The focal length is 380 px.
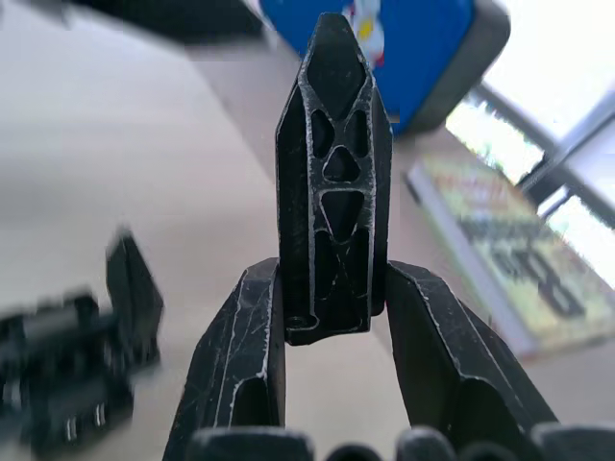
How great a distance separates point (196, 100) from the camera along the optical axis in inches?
14.04

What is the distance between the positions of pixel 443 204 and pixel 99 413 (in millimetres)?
345

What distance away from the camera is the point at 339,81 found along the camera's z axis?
0.09m

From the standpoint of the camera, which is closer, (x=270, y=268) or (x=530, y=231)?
(x=270, y=268)

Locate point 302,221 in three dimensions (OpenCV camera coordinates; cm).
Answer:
(-0.1, -0.2, 8.6)

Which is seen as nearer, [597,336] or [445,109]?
[597,336]

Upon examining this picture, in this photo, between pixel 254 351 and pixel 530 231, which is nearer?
pixel 254 351

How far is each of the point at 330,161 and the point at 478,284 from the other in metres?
0.30

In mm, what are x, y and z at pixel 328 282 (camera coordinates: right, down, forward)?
(5, 13, 88)

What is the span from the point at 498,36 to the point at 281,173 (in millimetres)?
479

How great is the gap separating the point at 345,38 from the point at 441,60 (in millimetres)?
378

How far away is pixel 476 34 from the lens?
0.41 metres

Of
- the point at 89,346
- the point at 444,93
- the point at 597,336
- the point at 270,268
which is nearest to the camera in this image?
the point at 270,268

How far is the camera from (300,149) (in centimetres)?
8.5

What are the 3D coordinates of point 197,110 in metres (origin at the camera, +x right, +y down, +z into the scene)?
(-0.102, -0.109, 0.349)

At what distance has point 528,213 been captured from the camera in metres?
0.43

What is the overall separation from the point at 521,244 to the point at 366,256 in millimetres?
364

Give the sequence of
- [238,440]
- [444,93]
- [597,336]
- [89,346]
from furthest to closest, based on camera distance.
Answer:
1. [444,93]
2. [597,336]
3. [89,346]
4. [238,440]

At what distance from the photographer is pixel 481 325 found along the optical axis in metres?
0.07

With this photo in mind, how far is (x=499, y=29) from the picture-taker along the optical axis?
0.43 meters

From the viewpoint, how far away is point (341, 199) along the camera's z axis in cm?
8.4

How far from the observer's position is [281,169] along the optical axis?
86 millimetres

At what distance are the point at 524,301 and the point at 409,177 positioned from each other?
16.7 cm
